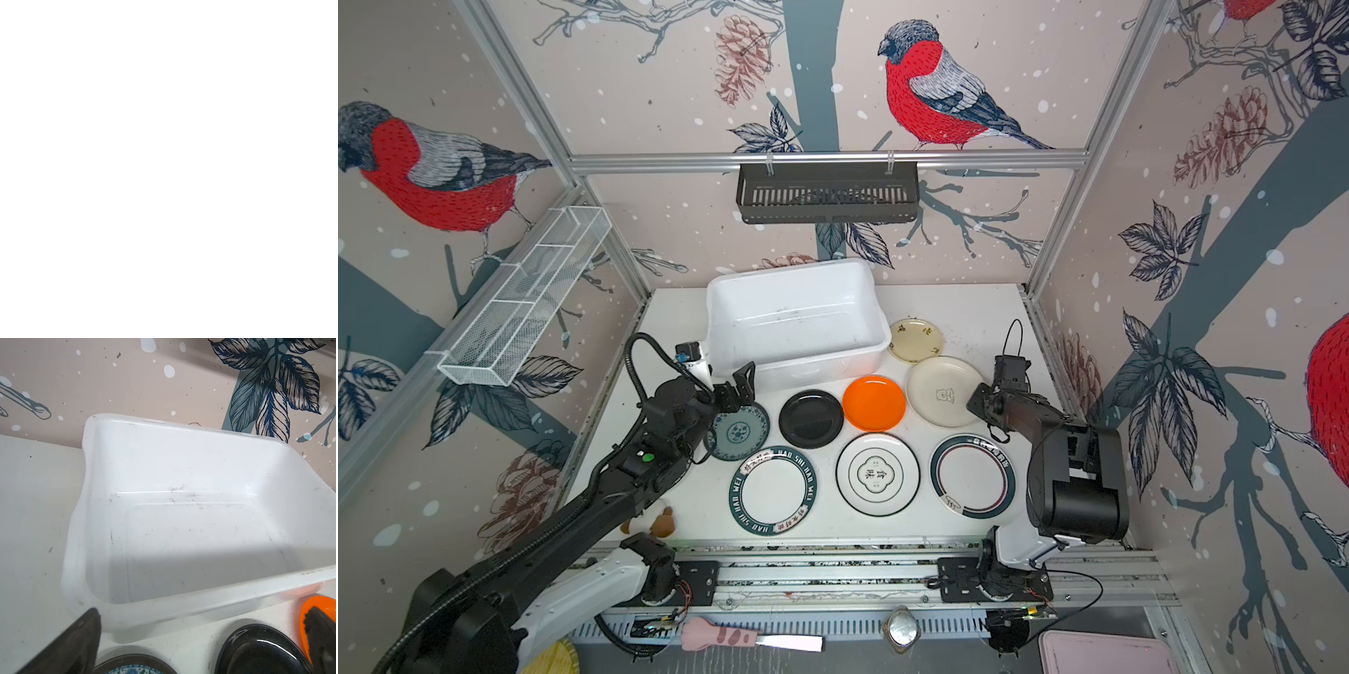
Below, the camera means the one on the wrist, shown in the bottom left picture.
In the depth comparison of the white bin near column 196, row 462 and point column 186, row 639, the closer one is point column 186, row 639.
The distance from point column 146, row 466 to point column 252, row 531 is 10.3 inches.
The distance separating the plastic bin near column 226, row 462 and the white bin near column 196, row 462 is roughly 2.8 inches.
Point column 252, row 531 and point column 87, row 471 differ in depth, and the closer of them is point column 87, row 471.
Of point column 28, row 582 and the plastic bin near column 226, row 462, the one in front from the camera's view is point column 28, row 582.
